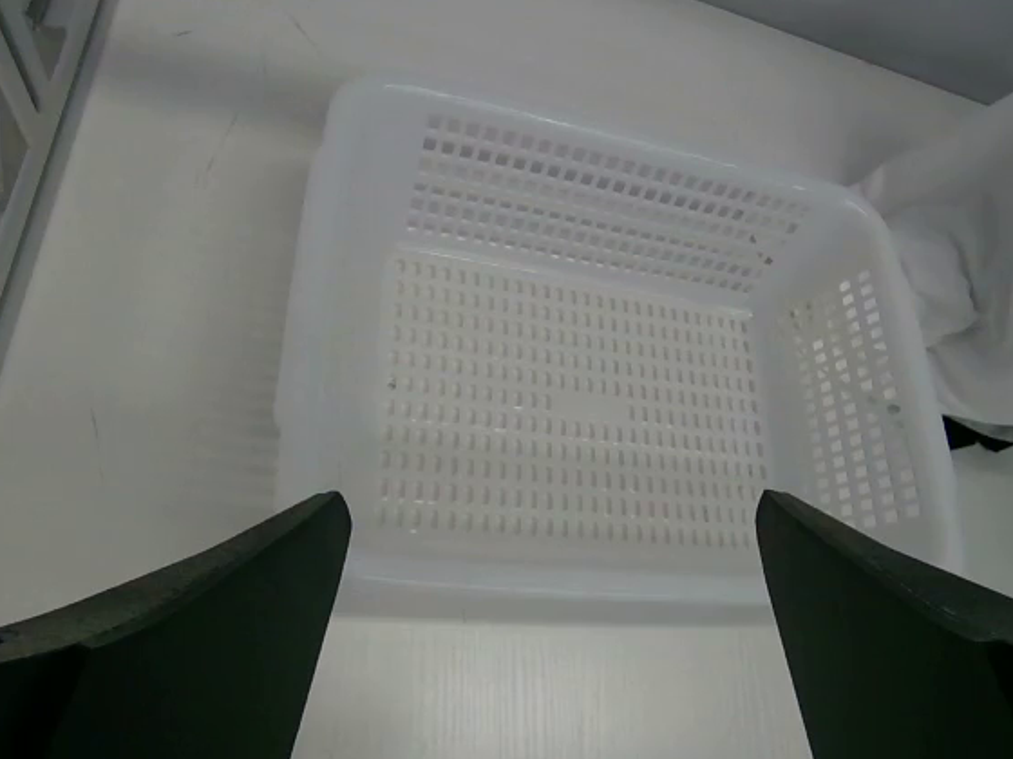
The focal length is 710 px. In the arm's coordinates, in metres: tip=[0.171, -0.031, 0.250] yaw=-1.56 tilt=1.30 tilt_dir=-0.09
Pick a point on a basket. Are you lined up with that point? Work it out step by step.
Basket: at (572, 337)
Going straight down, the gripper lands at: (408, 634)
Gap right in the image ≈ 0.090 m
Gap up in the image ≈ 0.188 m
Image right, in the arm's axes = (cos(yaw), sin(yaw)) = (cos(-1.56), sin(-1.56)) = (0.011, -1.000)
Image up, in the arm's axes = (-sin(yaw), cos(yaw)) = (1.000, 0.011)
Move = gap right · image right + gap up · image up = 0.090 · (0.011, -1.000) + 0.188 · (1.000, 0.011) = (0.189, -0.088) m
Target = tip + move = (0.171, -0.031) + (0.189, -0.088) = (0.360, -0.119) m
Distance to move = √(0.189² + (-0.088)²) = 0.208 m
Lined up (within 0.02 m)? 0.208 ≥ 0.02, so no
